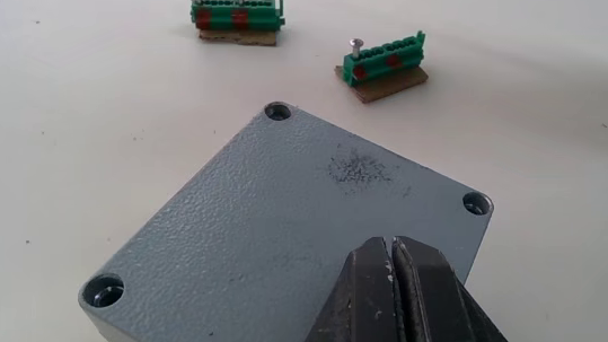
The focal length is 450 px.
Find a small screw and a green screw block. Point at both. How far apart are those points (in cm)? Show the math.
Small screw: at (355, 43), depth ~ 20.9 cm
Green screw block: at (394, 57), depth ~ 22.1 cm
Gap in the image plane ~ 1.9 cm
Depth gap = 22.1 - 20.9 = 1.2 cm
Total distance = sqrt(gap in the image plane**2 + depth gap**2) = sqrt(1.9**2 + 1.2**2) = 2.2 cm
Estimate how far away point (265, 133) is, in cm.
12.4
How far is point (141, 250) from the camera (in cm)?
9.7
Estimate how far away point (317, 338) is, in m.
0.073
